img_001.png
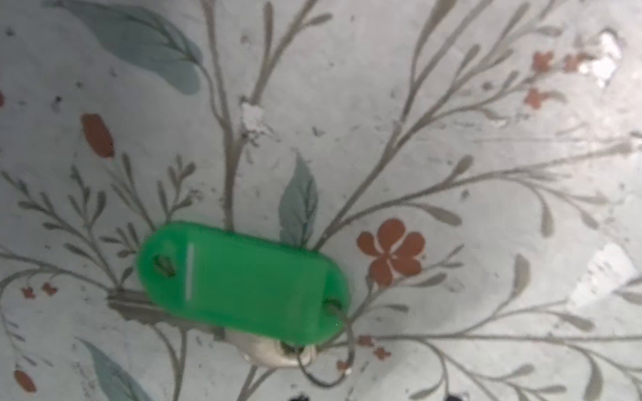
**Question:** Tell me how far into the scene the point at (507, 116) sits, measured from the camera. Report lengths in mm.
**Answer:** 86mm

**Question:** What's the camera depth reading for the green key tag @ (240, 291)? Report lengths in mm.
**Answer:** 114mm

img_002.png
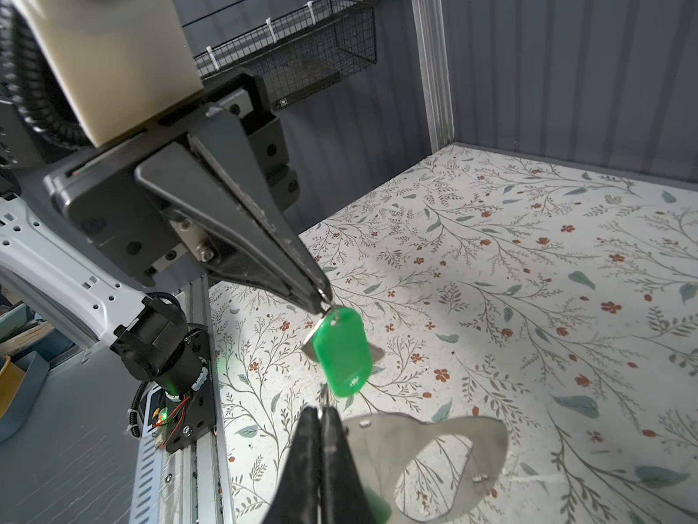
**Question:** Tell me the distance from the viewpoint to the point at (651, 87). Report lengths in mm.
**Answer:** 469mm

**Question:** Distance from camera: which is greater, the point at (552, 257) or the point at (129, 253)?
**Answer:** the point at (552, 257)

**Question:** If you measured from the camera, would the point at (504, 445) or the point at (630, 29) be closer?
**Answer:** the point at (504, 445)

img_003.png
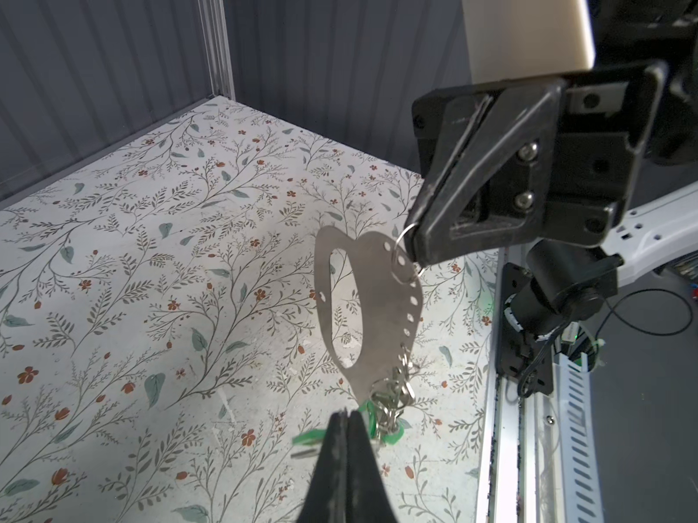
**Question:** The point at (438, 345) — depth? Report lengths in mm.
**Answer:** 399mm

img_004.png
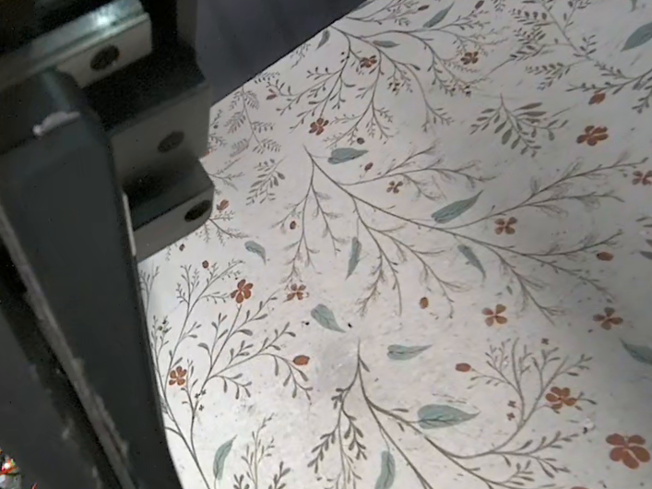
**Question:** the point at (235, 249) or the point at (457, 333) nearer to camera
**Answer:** the point at (457, 333)

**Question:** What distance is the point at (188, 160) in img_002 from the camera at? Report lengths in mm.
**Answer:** 104mm

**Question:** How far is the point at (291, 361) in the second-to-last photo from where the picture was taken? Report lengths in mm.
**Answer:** 353mm

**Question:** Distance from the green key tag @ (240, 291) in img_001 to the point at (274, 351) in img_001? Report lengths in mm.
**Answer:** 20mm

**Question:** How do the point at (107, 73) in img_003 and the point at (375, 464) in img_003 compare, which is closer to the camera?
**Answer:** the point at (375, 464) in img_003

